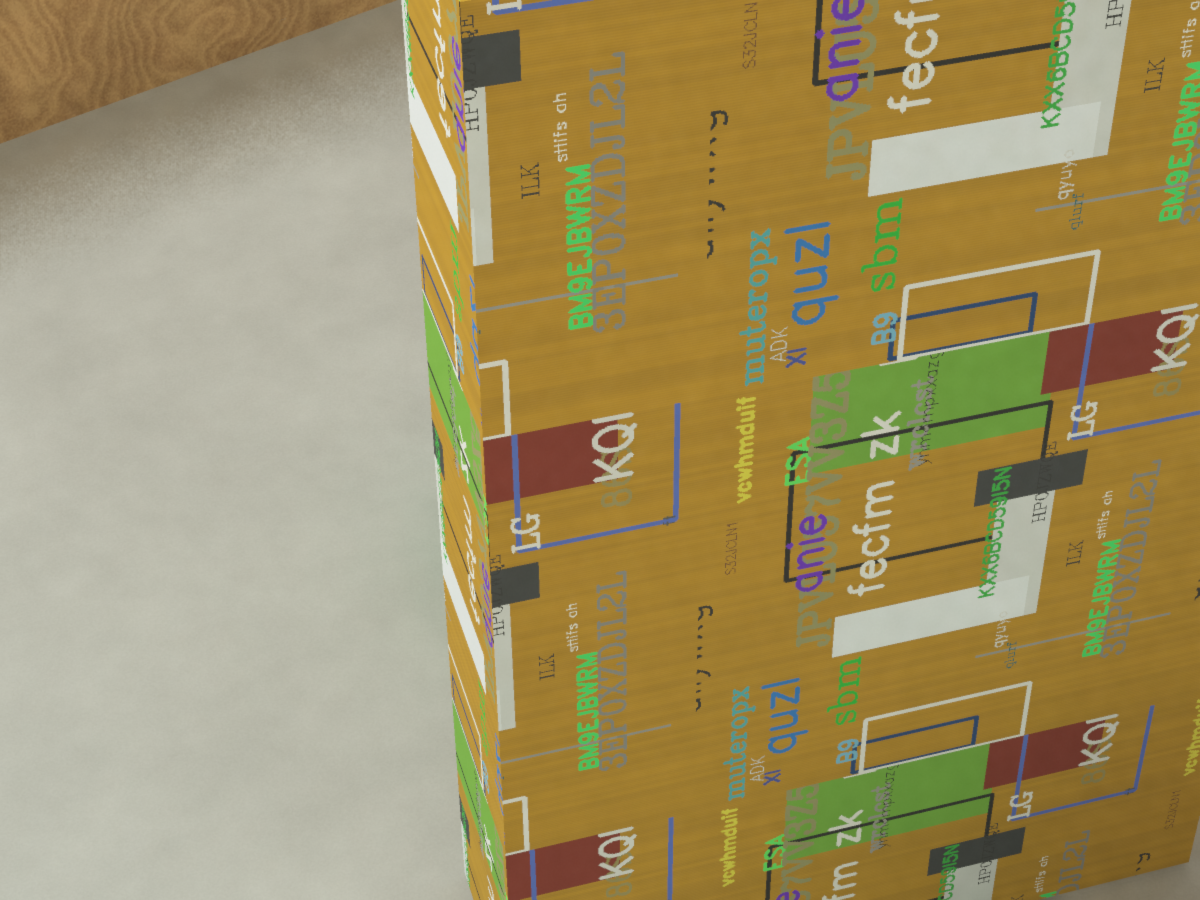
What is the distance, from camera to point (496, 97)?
43.1 centimetres

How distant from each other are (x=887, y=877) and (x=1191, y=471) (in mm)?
144

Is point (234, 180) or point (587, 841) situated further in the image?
point (234, 180)

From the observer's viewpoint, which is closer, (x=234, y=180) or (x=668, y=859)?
(x=668, y=859)

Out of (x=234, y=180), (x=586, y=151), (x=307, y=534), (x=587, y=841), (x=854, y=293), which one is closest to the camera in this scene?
(x=586, y=151)

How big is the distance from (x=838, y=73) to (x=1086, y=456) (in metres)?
0.13

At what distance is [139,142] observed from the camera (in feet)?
3.14

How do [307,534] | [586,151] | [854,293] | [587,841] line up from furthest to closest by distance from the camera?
[307,534], [587,841], [854,293], [586,151]

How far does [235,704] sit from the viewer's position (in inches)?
27.85

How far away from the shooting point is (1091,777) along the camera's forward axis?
0.62 meters

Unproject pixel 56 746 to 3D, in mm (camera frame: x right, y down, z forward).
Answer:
(-165, 90, 694)

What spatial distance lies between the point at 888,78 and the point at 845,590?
139 millimetres

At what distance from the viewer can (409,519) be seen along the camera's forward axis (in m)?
0.77

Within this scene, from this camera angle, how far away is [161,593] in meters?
0.75

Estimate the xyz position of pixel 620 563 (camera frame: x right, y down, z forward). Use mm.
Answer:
(5, 26, 516)

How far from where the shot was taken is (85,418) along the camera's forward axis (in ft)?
2.68

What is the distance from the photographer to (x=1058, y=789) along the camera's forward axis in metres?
0.61

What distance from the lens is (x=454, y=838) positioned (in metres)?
0.67

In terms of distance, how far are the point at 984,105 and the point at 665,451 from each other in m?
0.10

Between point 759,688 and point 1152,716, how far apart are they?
0.12 metres

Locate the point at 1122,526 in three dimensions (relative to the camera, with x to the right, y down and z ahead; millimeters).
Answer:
(127, 19, 557)

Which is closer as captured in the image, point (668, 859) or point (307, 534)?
point (668, 859)

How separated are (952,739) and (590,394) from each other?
6.52 inches
